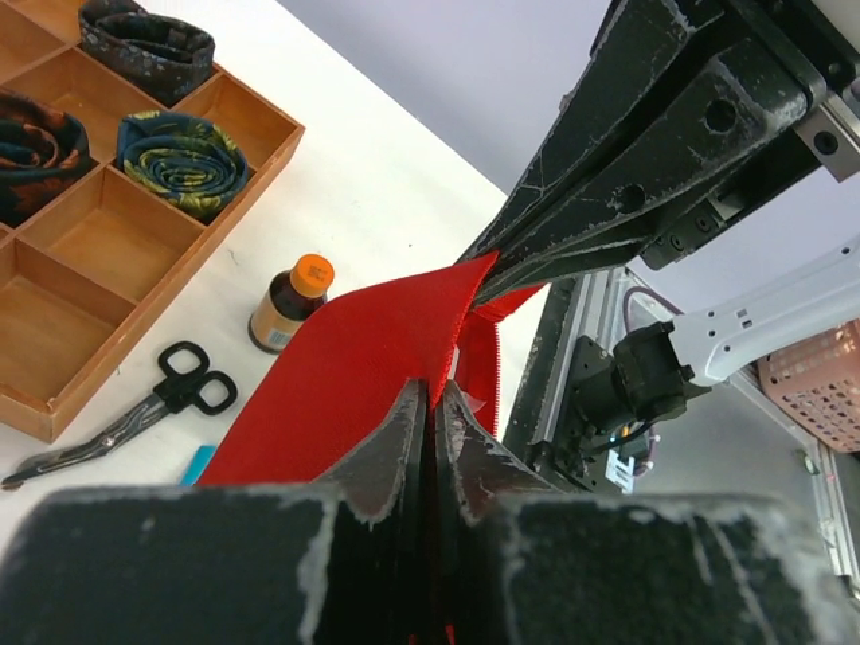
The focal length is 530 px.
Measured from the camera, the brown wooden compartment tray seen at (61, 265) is 33.3 centimeters away.
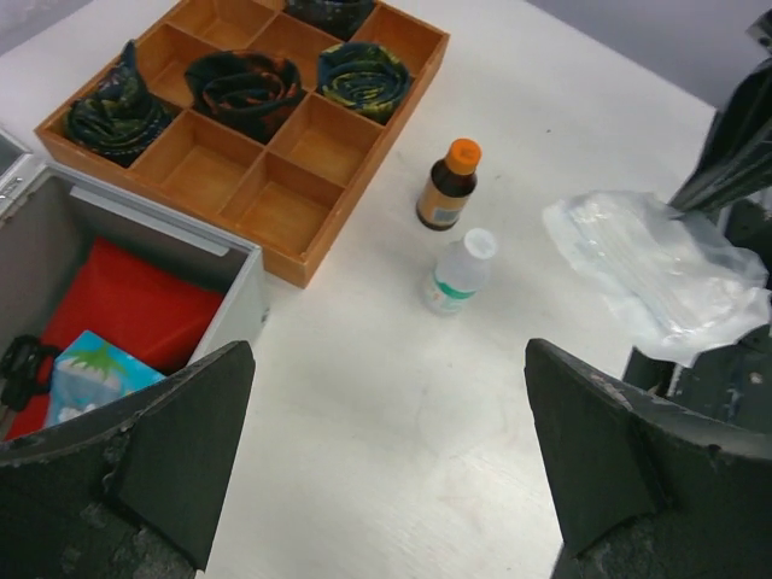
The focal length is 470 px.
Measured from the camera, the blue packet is 29.3 centimeters away.
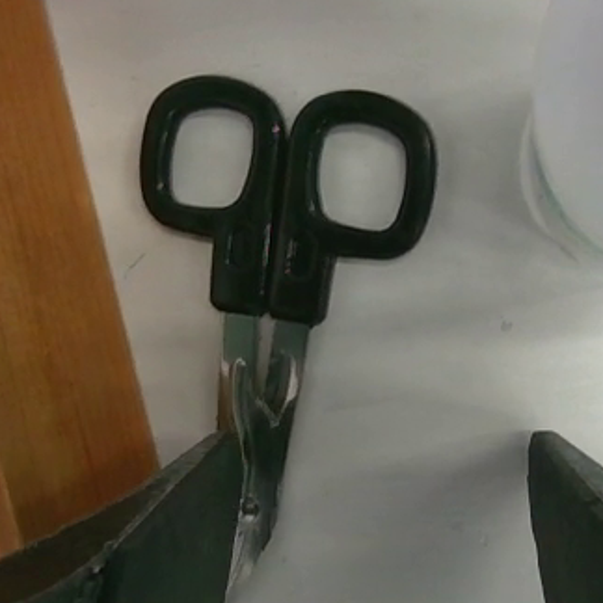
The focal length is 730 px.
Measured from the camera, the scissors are 15.1 centimeters away.
